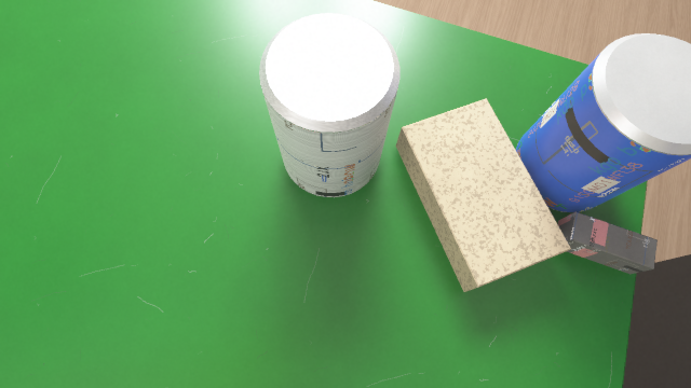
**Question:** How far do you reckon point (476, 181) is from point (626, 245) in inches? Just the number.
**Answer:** 4

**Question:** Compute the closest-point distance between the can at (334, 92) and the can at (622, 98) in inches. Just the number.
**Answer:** 4

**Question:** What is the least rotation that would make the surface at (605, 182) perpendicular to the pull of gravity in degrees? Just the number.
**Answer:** 90

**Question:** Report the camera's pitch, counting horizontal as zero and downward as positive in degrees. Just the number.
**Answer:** 71

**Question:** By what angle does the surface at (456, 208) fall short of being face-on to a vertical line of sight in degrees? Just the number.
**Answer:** 0

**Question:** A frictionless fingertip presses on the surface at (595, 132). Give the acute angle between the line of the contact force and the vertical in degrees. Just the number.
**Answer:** 90

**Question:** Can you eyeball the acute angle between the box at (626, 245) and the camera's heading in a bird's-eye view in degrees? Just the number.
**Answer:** 73

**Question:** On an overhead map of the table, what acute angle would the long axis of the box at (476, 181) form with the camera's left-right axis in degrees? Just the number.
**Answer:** 69

